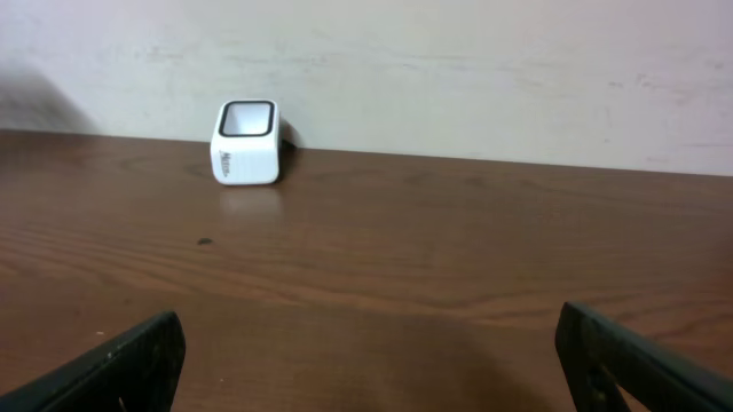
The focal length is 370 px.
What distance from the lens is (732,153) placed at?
1.791ft

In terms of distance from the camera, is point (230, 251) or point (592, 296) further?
point (230, 251)

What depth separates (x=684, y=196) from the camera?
505 mm

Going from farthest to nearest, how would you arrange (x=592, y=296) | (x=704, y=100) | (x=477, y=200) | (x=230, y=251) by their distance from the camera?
(x=704, y=100) > (x=477, y=200) > (x=230, y=251) > (x=592, y=296)

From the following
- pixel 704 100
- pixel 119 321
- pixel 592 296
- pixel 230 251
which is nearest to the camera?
pixel 119 321

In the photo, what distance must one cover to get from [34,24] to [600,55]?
843 mm

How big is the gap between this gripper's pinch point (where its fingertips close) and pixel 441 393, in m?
0.193

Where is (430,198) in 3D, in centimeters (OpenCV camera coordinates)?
(8.7, -0.8, 48.5)

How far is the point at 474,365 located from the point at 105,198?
473 mm

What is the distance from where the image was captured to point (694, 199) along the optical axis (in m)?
0.496

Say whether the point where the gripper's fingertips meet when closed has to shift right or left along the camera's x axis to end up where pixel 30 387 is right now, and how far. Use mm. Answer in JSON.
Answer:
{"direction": "left", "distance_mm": 54}

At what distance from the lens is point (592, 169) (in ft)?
1.880

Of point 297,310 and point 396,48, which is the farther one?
point 396,48

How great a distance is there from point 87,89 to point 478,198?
2.154 ft

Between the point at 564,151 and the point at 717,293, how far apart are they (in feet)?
0.933

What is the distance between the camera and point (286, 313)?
0.314 meters

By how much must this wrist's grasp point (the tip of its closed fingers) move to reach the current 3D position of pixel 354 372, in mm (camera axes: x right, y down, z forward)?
(-6, 86, 172)

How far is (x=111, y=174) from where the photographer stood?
1.728 feet

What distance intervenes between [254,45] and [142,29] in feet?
0.580

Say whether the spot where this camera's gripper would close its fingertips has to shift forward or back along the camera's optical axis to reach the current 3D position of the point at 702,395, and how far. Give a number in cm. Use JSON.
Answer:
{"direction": "back", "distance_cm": 3.7}

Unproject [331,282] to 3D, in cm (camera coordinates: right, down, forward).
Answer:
(-2.9, 7.2, 34.7)

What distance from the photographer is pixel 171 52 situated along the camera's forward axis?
570mm

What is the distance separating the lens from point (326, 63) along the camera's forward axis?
0.549 m

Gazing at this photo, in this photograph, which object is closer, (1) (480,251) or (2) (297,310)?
(2) (297,310)

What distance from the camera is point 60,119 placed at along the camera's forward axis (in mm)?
657

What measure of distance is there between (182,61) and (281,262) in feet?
1.316

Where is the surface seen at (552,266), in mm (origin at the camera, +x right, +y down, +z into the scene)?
(191, 62, 372)
